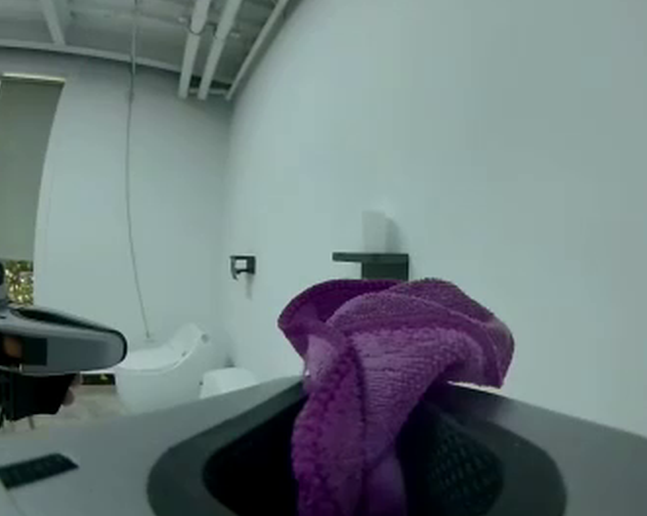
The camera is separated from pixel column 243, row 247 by 71.0in.
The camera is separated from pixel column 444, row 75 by 19.9in.
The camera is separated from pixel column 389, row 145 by 25.9in.
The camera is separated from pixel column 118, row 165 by 87.4in.
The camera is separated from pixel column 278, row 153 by 52.5in.
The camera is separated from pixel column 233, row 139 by 93.5in.
